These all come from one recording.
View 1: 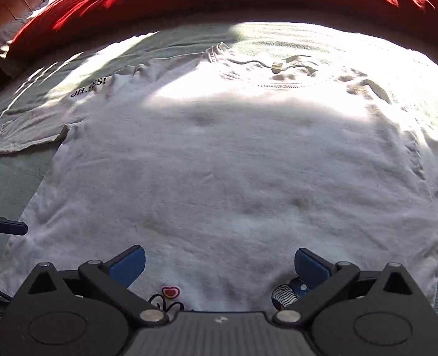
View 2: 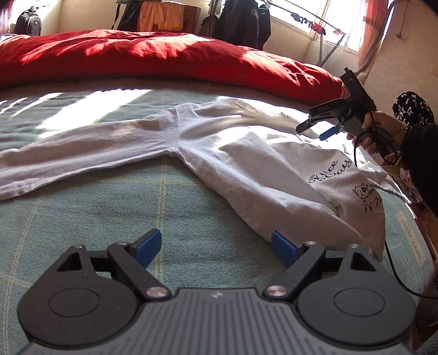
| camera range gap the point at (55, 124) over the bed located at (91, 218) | 10.3 cm |
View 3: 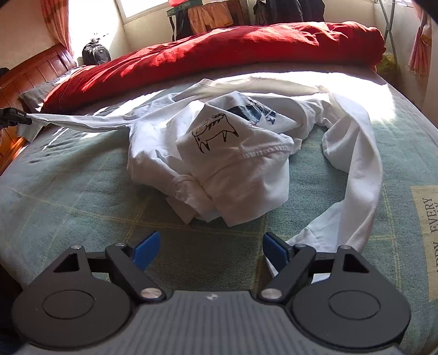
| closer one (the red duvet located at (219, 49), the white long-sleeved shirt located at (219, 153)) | the white long-sleeved shirt |
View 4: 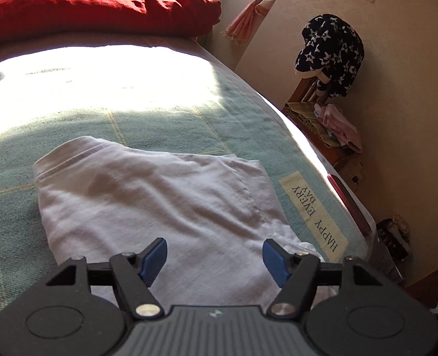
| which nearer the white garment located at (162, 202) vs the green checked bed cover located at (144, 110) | the white garment |
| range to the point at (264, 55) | 155.4 cm |
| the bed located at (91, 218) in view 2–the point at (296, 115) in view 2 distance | 63.9 cm |
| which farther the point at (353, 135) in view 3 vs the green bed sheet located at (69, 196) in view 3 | the green bed sheet located at (69, 196) in view 3 |
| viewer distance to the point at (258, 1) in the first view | 43.5 cm |
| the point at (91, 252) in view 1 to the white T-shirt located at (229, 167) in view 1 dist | 15.4 cm |
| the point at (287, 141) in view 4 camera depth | 47.5 cm |
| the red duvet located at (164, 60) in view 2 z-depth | 52.4 cm |
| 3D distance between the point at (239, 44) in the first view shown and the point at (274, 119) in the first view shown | 20.1 cm |
